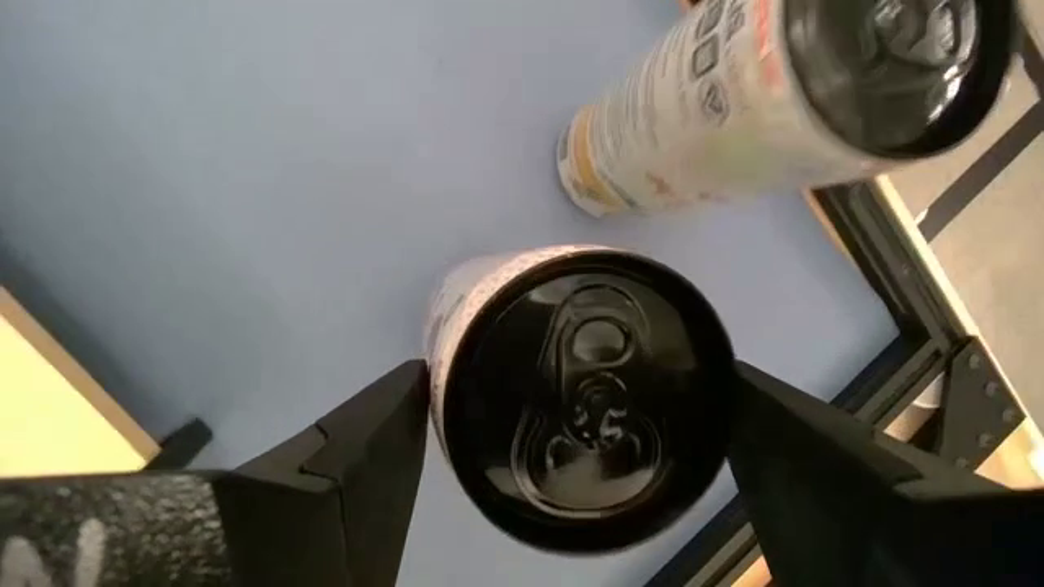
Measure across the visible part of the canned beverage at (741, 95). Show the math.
Actual size ≈ 12.8 cm
Edge pixels: (571, 122), (1009, 54)
Size in pixels = √((1009 − 571)² + (122 − 54)²) = 443 px
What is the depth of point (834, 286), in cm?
27.5
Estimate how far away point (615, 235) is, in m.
0.24
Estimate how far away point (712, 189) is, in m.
0.15
